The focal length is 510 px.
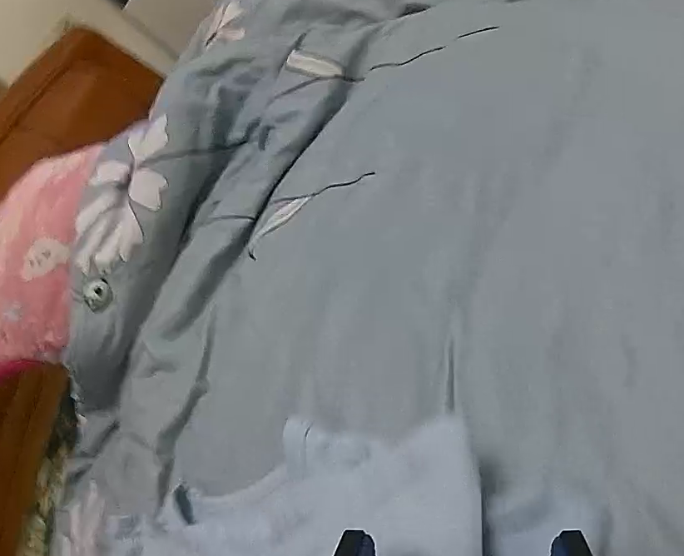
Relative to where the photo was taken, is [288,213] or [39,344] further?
[39,344]

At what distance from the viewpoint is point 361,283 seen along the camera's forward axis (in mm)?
308

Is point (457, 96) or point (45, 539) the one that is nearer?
point (457, 96)

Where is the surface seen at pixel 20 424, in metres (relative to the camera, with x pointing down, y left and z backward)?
(0.267, 0.762, -0.982)

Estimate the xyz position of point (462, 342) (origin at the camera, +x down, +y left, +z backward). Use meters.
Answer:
(0.029, -0.054, -0.224)

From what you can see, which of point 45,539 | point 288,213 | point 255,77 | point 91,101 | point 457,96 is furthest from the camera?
point 91,101

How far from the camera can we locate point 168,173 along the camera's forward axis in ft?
1.690

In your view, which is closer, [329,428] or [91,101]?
[329,428]

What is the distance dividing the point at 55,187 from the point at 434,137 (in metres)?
0.504

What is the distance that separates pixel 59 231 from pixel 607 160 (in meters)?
0.586

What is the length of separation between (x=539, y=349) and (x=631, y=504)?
0.076 meters

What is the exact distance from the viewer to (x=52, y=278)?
560 millimetres

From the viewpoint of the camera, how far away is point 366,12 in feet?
1.770

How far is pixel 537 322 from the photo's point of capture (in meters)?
0.200

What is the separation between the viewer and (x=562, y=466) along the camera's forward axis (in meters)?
0.153

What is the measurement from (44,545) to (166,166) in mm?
715

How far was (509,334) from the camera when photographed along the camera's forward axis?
0.207 m

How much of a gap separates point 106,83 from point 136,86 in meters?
0.097

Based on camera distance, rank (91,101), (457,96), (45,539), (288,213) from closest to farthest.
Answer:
(457,96)
(288,213)
(45,539)
(91,101)

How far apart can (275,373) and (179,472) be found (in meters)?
0.113

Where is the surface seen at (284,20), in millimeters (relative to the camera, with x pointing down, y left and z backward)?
(-332, 89, -595)

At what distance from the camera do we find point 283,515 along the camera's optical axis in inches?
8.91

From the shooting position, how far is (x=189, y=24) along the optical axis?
1.599 m
